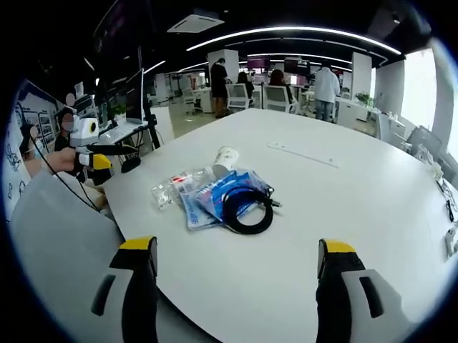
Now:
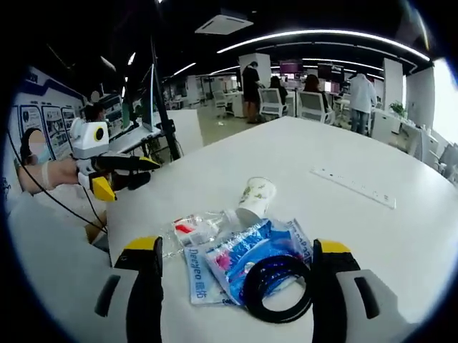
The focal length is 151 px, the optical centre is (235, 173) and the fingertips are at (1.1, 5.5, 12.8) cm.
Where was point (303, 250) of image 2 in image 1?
[260, 186]
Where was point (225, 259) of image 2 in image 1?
[208, 194]
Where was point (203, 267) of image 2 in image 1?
[193, 205]
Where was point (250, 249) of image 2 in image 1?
[224, 186]
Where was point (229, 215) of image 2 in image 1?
[208, 171]
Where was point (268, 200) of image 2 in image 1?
[233, 160]
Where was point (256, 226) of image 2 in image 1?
[226, 175]
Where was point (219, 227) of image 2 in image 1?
[201, 180]
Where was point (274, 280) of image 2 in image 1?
[243, 204]
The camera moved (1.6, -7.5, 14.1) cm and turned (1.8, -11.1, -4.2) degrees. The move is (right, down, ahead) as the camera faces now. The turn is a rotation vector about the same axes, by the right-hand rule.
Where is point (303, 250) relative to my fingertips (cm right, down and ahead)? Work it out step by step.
Match in image 1: (260, 186)
Lens distortion: too large to triangulate
Estimated depth ≈ 20.1 cm
Right of the camera ≈ 10.9 cm
Down from the camera ≈ 12.3 cm
Offset = (right, down, depth) - fingertips = (10.9, 12.3, 20.1) - (1.1, 5.5, 12.8) = (9.8, 6.8, 7.3) cm
Between the fingers? no
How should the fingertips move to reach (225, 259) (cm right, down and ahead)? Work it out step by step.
Match in image 1: (208, 194)
Lens distortion: too large to triangulate
Estimated depth ≈ 20.6 cm
Right of the camera ≈ -1.6 cm
Down from the camera ≈ 13.3 cm
Offset = (right, down, depth) - fingertips = (-1.6, 13.3, 20.6) - (1.1, 5.5, 12.8) = (-2.7, 7.8, 7.8) cm
Between the fingers? no
